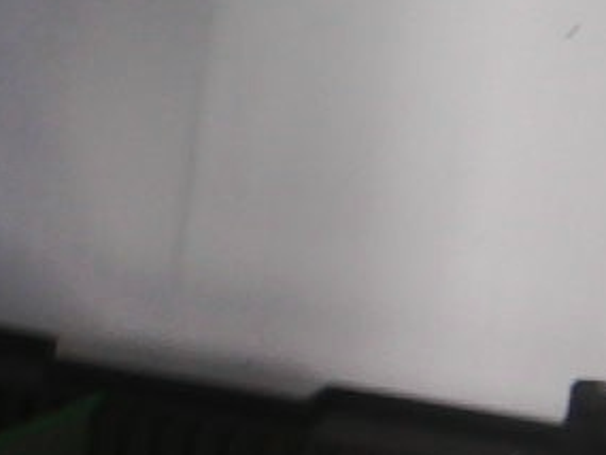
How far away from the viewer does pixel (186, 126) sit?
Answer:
0.311m
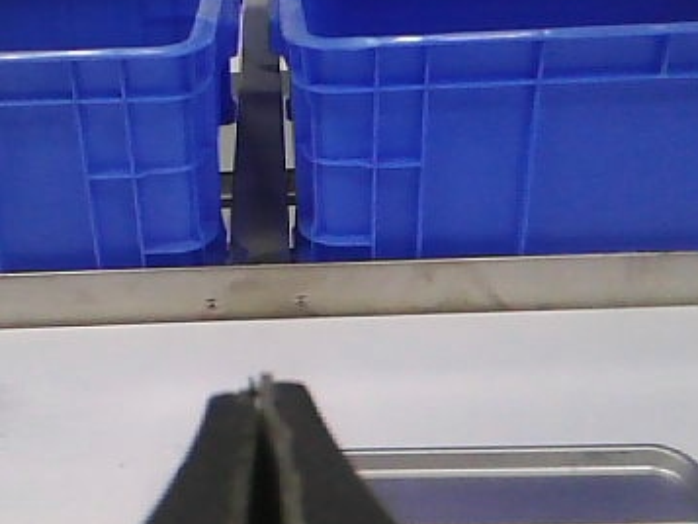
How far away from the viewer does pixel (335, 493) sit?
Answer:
0.089m
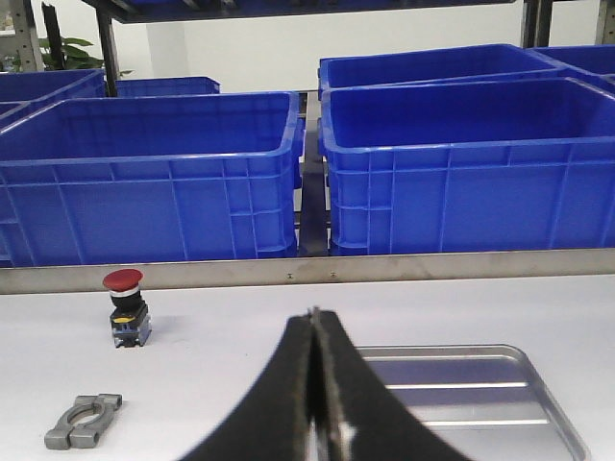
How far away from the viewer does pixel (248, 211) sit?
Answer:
0.583m
